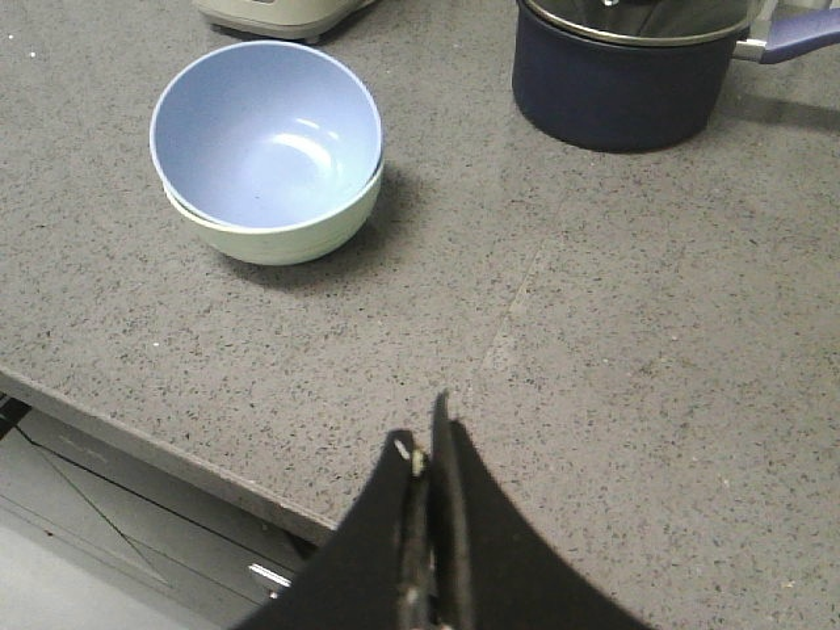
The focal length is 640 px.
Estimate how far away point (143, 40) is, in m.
0.607
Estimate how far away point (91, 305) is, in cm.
39.6
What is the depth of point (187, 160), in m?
0.390
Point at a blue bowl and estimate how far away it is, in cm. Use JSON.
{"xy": [267, 130], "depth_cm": 42.9}
